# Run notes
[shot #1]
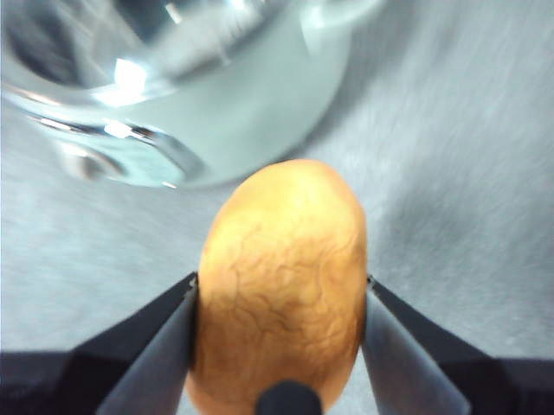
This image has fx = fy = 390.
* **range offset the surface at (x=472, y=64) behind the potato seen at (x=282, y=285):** 0.22 meters.
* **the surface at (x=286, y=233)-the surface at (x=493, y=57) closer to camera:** The surface at (x=286, y=233).
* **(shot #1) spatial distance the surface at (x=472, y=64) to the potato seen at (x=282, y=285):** 0.30 meters.
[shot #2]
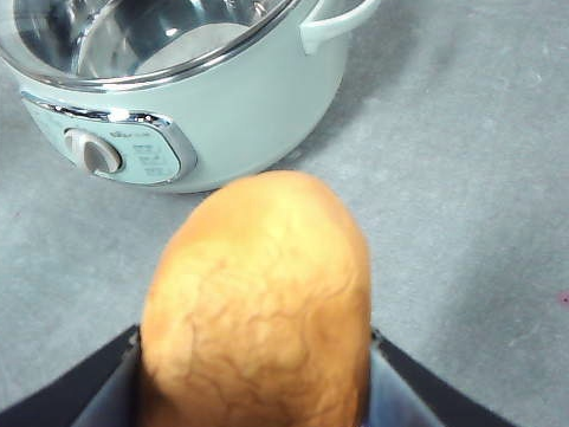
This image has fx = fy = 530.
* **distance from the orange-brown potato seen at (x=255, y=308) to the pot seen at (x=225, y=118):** 0.25 meters.
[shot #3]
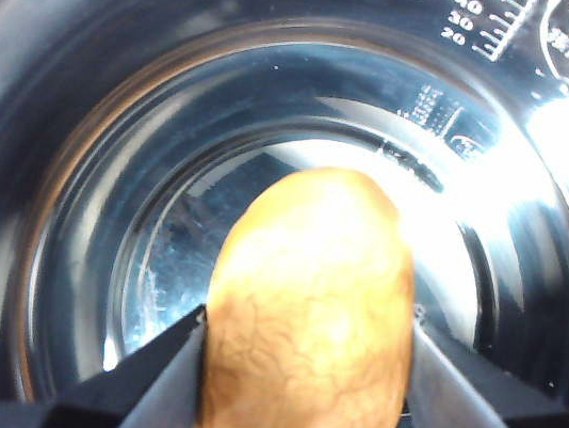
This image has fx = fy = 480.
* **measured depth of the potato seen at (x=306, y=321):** 0.10 meters.
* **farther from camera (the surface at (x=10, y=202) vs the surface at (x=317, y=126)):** The surface at (x=317, y=126).
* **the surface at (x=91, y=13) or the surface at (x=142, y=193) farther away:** The surface at (x=142, y=193).
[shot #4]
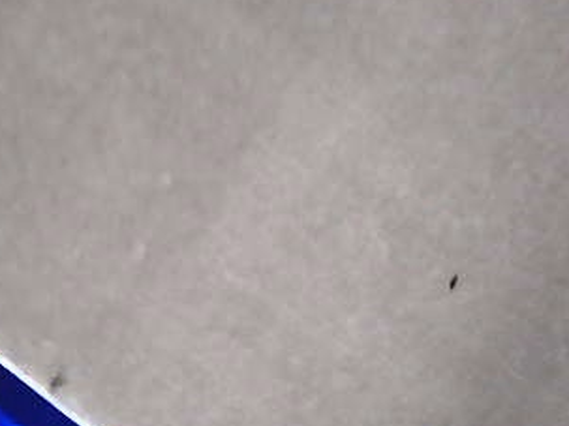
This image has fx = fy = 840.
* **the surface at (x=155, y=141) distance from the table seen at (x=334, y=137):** 0.08 meters.
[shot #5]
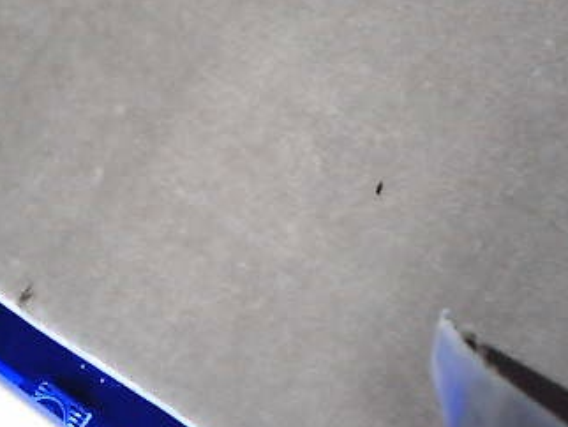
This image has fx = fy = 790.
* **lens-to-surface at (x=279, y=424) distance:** 0.33 meters.
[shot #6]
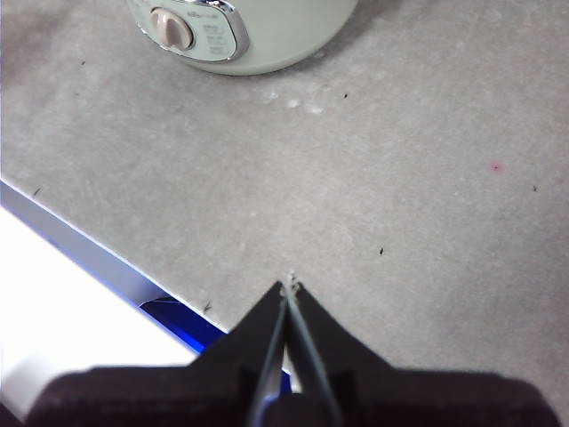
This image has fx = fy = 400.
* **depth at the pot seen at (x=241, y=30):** 0.35 meters.
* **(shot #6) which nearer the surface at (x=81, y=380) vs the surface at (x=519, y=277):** The surface at (x=81, y=380).
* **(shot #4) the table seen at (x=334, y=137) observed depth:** 0.36 meters.
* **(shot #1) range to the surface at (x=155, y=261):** 0.32 meters.
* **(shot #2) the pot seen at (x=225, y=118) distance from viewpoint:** 0.34 meters.
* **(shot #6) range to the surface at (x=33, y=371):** 0.35 meters.
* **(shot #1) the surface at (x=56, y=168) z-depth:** 0.36 meters.
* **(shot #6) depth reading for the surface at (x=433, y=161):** 0.38 meters.
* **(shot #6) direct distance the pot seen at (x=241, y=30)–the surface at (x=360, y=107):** 0.14 meters.
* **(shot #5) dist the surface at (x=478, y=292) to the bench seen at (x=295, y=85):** 0.12 meters.
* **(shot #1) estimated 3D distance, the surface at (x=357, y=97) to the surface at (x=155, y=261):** 0.21 meters.
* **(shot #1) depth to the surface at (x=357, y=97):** 0.33 meters.
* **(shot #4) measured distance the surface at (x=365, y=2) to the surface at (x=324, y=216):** 0.09 meters.
